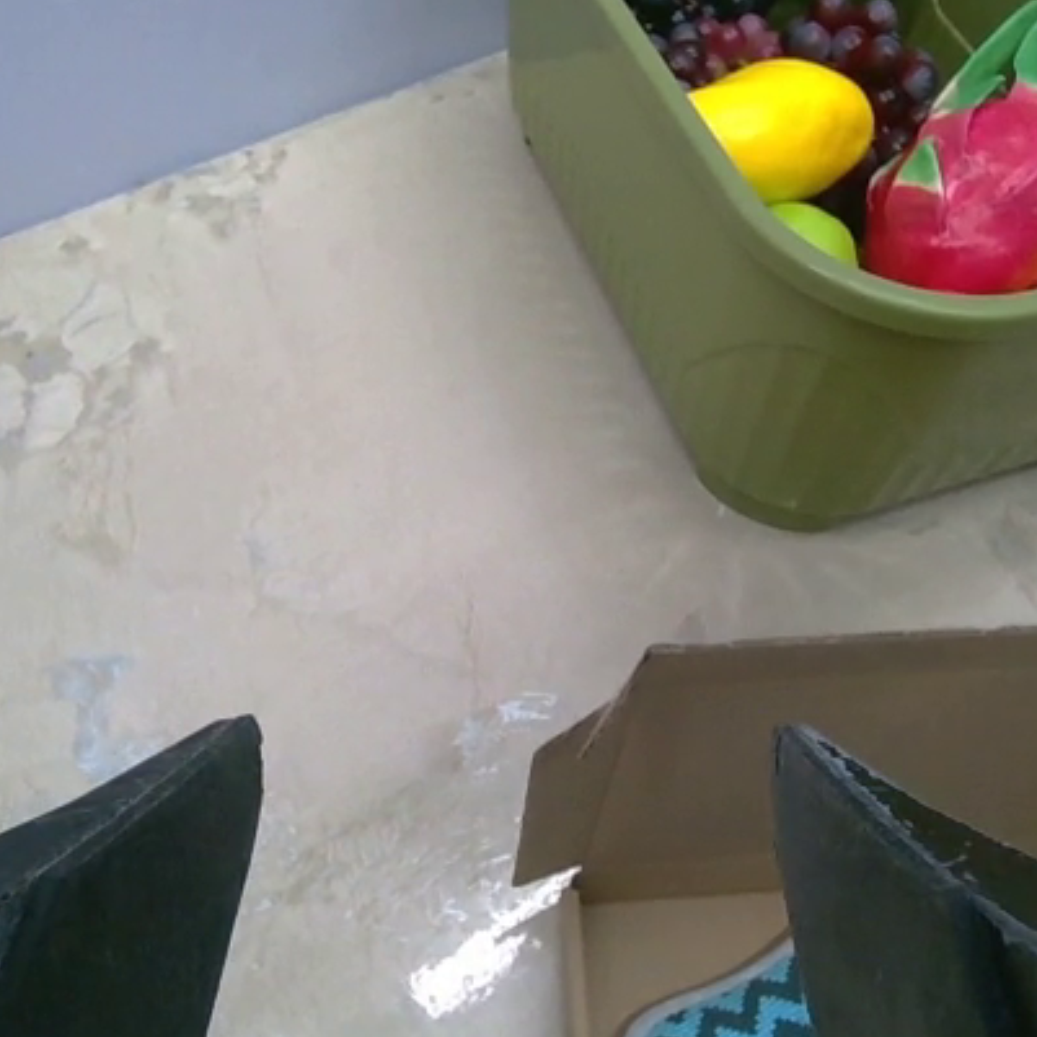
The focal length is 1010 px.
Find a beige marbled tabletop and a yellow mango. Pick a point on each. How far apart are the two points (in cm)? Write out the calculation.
Beige marbled tabletop: at (115, 466), depth ≈ 44.5 cm
Yellow mango: at (784, 125), depth ≈ 42.7 cm
Gap in the image plane ≈ 32.7 cm
Depth gap = 44.5 - 42.7 = 1.8 cm
Total distance = sqrt(gap in the image plane^2 + depth gap^2) = sqrt(32.7^2 + 1.8^2) = 32.7 cm
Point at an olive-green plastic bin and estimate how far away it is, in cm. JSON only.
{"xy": [862, 415], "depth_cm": 36.6}
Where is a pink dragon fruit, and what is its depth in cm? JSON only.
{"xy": [991, 182], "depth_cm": 42.5}
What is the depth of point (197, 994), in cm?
12.1
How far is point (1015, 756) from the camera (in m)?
0.29
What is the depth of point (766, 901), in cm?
38.1
